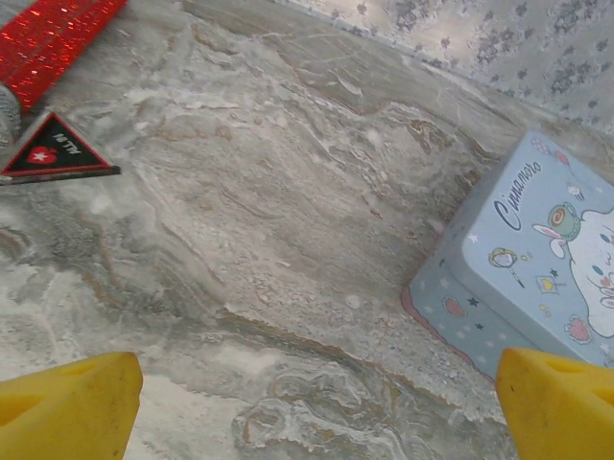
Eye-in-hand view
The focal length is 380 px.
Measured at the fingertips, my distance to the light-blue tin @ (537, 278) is 7.1 inches.
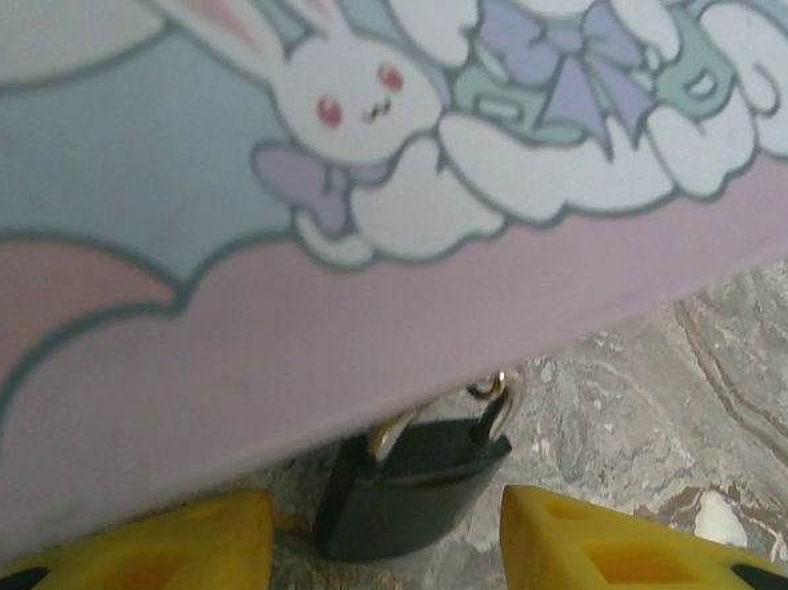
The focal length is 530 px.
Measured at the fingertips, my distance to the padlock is 0.4 inches.
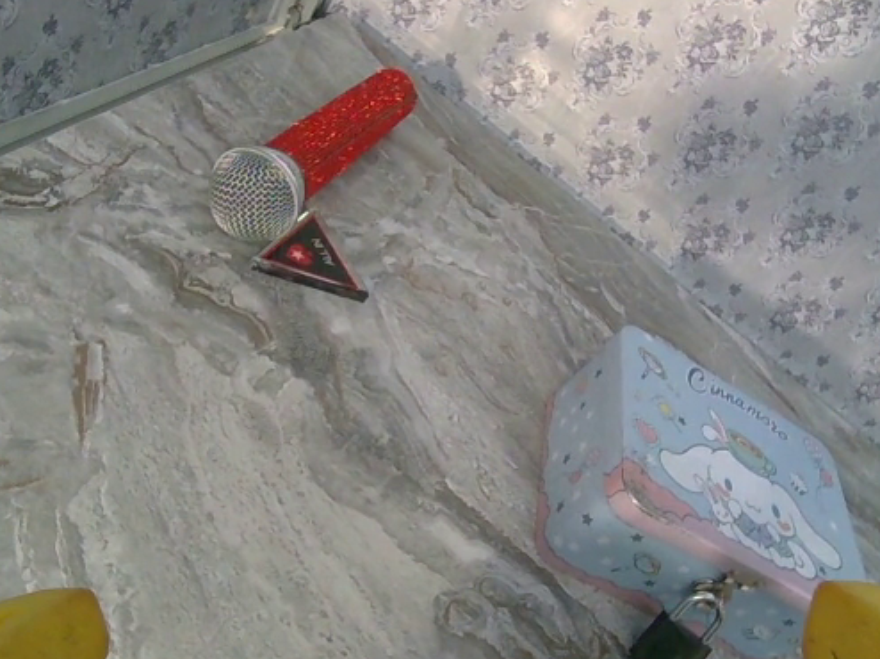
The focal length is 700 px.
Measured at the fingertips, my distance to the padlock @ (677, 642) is 12.1 inches.
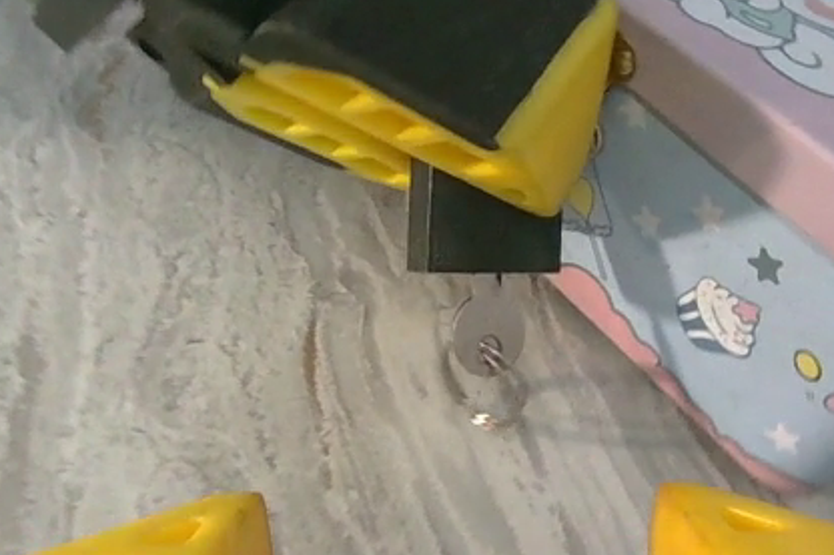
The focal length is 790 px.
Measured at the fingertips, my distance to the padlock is 2.5 inches.
